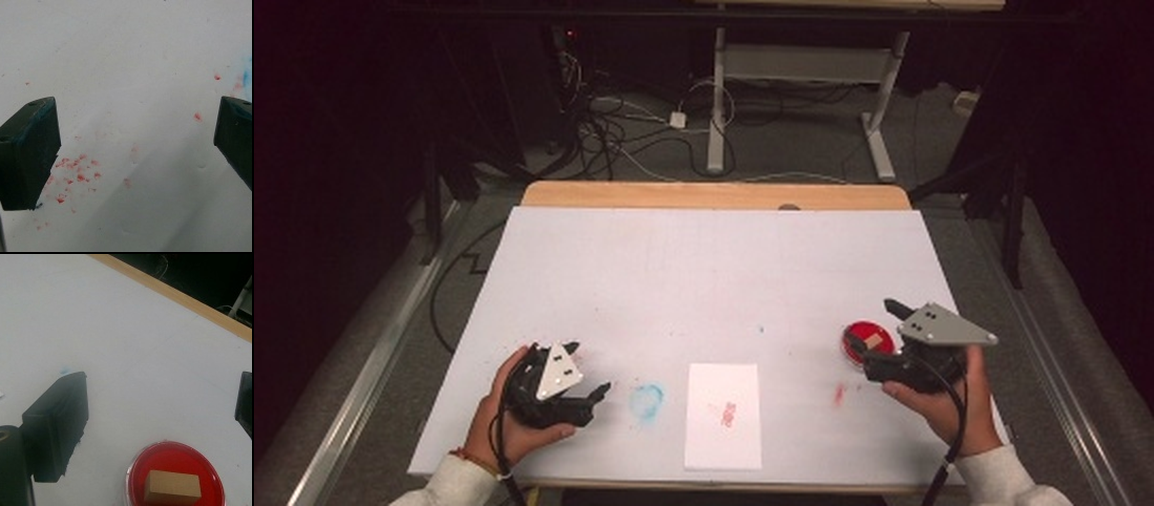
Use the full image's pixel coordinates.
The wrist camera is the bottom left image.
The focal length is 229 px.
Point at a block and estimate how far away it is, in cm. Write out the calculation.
Location: (173, 486)
Endpoints: (145, 486), (200, 489)
Span in pixels = √((200 − 145)² + (489 − 486)²) = 55 px
Physical span ≈ 3.7 cm
Depth = focal length × physical span ÷ span in pixels = 229 × 3.7 ÷ 55 = 15.4 cm
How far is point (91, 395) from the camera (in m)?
0.23
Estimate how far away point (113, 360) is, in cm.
27.8
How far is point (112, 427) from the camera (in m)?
0.21
